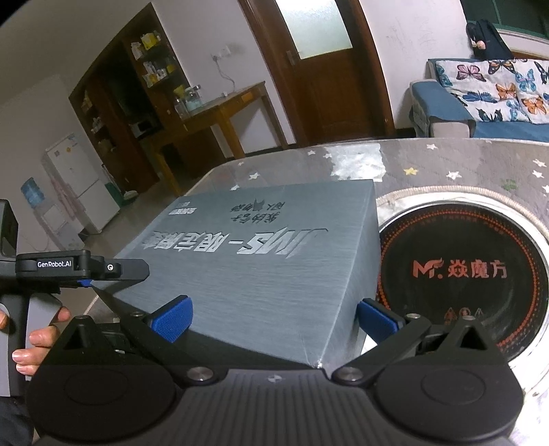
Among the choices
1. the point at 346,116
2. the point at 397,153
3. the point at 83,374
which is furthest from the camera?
the point at 346,116

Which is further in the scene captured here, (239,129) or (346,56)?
(239,129)

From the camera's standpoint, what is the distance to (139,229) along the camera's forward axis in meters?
2.405

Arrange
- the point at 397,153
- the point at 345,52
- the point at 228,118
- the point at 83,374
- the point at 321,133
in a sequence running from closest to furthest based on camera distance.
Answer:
the point at 83,374, the point at 397,153, the point at 228,118, the point at 345,52, the point at 321,133

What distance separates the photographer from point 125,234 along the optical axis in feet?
8.060

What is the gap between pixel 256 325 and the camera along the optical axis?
0.399 feet

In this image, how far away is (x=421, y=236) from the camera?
27.0cm

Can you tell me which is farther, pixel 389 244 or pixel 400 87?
pixel 400 87

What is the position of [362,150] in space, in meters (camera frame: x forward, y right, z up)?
(0.479, 0.179, 0.179)

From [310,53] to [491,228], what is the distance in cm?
219.8

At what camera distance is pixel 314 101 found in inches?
80.52

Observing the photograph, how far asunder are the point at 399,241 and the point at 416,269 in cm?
4.8

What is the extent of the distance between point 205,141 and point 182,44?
43.05 inches

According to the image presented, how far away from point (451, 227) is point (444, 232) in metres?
0.014

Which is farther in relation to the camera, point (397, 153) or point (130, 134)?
point (130, 134)

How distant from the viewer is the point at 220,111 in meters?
1.352

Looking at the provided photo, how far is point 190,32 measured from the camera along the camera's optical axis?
1.633 m

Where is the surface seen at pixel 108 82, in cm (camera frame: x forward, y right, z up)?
(254.6, -236.5, 219.9)

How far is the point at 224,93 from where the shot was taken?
1.818 metres

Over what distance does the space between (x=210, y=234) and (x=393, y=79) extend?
1954 millimetres

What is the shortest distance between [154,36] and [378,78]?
2.158 m

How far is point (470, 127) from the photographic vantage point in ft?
2.676

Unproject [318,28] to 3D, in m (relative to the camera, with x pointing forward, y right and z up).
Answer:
(1.574, 0.365, 1.747)
